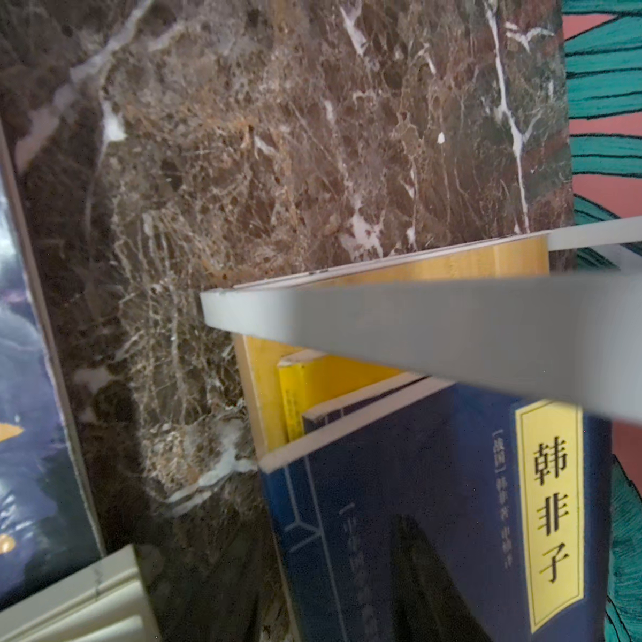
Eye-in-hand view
If this shot were displayed unmirrored, unlike a selfie preview, is the yellow book seen at (317, 375) on the right or left of the yellow label seen at (549, 522)?

left

Rejecting the object shown higher in the frame, which of the yellow book seen at (317, 375) or the navy labelled book seen at (438, 502) would be chosen?

the navy labelled book

In the camera image, which way should you not move to go from the yellow label seen at (549, 522) toward the navy labelled book seen at (438, 502), right or left?

right

Suppose the yellow book seen at (317, 375) is centered in the frame; which way should the camera turn to center the navy labelled book seen at (438, 502) instead, right or left?

right

